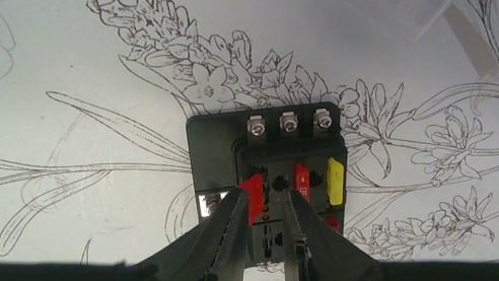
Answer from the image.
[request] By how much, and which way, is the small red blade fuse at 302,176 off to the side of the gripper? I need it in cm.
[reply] 2.0 to the right
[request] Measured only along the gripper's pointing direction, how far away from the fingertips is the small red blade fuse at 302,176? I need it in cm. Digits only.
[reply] 2.2
